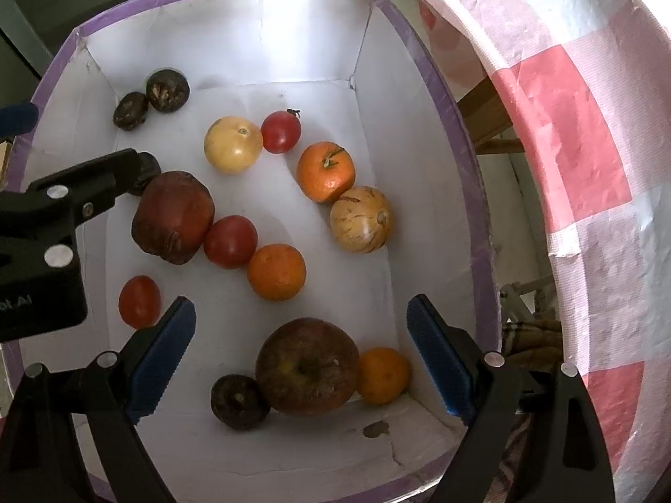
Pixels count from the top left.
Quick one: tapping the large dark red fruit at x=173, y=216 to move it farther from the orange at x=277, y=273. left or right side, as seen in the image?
right

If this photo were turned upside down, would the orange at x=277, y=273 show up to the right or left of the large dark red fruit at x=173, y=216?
left

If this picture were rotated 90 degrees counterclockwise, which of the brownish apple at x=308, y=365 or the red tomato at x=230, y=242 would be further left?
the red tomato

